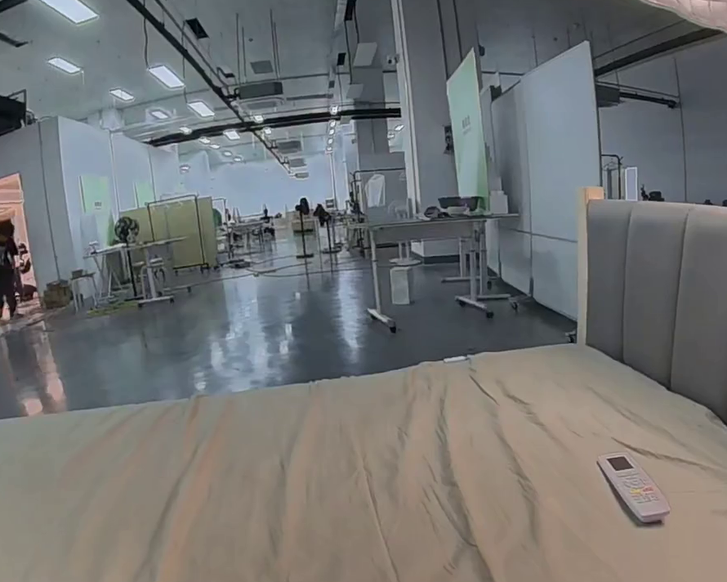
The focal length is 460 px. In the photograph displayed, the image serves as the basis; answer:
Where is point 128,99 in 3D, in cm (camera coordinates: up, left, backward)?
(339.1, 388.6, -690.0)

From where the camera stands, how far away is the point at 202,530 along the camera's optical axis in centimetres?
49.9

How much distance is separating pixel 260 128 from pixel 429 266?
3474 mm

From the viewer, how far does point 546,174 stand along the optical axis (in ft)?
10.152

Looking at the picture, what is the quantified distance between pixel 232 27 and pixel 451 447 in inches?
315.26

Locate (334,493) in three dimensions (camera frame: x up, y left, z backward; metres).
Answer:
(-0.266, 0.038, -0.571)

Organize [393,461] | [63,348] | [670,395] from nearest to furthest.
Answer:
1. [393,461]
2. [670,395]
3. [63,348]

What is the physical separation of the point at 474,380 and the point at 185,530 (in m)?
0.626

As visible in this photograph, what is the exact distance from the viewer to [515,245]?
385.3cm

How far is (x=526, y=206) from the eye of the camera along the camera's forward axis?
354.1cm

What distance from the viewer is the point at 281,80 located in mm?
7526

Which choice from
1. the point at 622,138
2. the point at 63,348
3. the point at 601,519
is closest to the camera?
the point at 601,519

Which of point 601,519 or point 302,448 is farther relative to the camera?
point 302,448

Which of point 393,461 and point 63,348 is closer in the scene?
point 393,461

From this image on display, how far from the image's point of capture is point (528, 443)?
0.649m

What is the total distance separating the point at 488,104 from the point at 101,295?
546.9cm

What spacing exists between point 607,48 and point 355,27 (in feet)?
14.809

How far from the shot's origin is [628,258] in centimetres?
86.7

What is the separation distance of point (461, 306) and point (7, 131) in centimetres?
720.9

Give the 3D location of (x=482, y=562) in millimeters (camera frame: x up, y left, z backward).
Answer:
(-279, -128, -416)

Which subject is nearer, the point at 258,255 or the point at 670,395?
the point at 670,395

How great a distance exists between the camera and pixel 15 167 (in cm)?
581.2

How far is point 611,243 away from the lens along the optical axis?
0.923m
